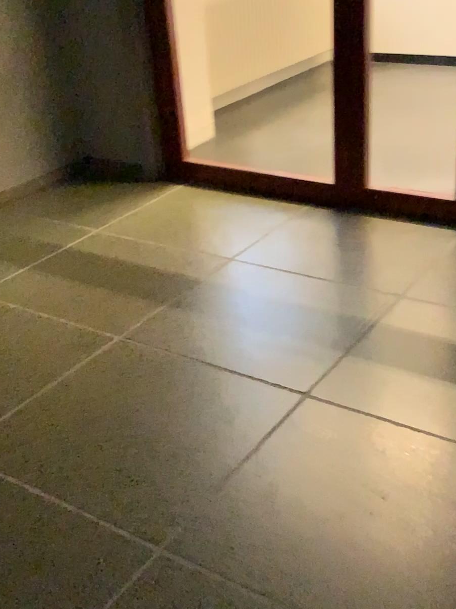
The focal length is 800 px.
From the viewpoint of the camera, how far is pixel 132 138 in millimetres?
4104

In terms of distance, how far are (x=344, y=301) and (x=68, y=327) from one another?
0.97 meters

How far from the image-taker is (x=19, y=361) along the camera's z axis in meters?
2.62

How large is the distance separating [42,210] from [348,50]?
1624 millimetres

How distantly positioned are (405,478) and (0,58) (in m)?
2.82

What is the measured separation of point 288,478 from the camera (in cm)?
201

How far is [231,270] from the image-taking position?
3098mm

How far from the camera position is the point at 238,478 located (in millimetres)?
2033

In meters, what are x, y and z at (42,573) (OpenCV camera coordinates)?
(-0.41, 0.60, 1.80)

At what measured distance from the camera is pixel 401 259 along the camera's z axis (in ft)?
10.0

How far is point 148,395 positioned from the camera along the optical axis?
239cm

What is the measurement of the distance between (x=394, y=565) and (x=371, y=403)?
603 millimetres

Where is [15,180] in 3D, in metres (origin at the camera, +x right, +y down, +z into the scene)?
(-1.05, -0.62, 3.99)

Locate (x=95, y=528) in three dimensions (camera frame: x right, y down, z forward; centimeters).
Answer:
(-31, 53, 191)

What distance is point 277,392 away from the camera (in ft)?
7.72

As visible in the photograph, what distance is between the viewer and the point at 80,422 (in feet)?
7.54

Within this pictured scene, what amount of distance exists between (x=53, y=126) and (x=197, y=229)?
1.16 metres

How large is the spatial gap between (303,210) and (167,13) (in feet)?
3.79
